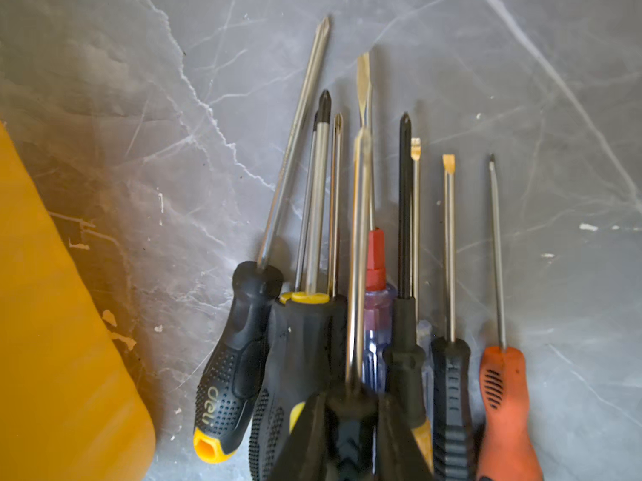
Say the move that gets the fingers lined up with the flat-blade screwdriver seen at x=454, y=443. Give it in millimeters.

right 45 millimeters / down 31 millimeters

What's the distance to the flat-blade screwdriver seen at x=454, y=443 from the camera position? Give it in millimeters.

116 millimeters

